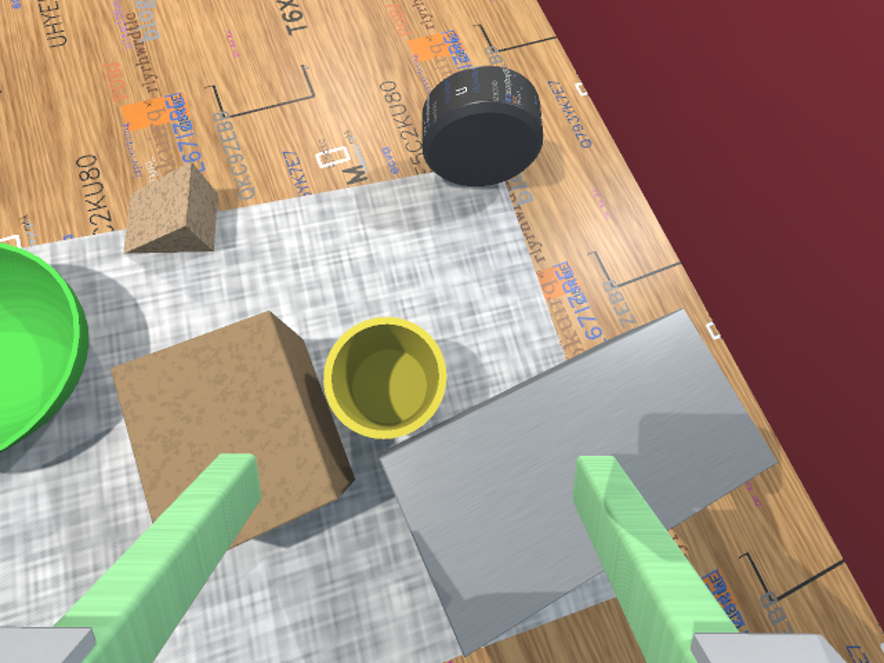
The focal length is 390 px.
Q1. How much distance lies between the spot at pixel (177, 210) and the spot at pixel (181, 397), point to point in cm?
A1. 13.7 cm

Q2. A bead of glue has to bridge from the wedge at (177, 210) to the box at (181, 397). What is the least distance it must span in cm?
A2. 8.7 cm

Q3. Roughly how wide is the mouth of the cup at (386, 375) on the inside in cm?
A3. 5.8 cm

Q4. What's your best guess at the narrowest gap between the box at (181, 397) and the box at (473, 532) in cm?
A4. 2.6 cm

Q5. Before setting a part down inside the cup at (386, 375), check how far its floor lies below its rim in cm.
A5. 5.5 cm

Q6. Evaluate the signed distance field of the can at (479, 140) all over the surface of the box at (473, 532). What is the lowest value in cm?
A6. 14.0 cm

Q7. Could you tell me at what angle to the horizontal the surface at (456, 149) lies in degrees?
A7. 90 degrees

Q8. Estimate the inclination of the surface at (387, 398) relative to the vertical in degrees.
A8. 90 degrees

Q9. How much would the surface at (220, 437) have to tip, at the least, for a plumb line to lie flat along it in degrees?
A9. 90 degrees

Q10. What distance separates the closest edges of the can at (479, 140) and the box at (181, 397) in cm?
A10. 15.3 cm

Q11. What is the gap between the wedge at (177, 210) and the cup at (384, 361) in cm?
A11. 13.1 cm

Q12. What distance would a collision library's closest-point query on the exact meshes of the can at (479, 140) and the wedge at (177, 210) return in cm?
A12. 15.5 cm

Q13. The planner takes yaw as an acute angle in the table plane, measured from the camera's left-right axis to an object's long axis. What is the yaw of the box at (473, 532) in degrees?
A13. 26 degrees

